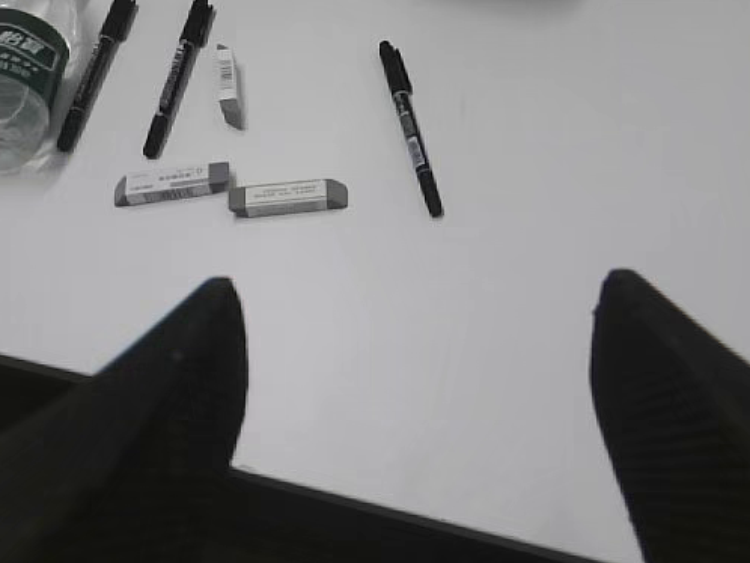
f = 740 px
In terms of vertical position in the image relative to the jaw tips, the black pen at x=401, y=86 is further up.
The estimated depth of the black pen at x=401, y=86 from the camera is 0.458 m.
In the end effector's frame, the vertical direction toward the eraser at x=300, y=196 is down.
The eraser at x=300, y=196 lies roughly 0.293 m from the fingertips.
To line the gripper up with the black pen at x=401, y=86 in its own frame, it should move 0.008 m left and 0.067 m down.
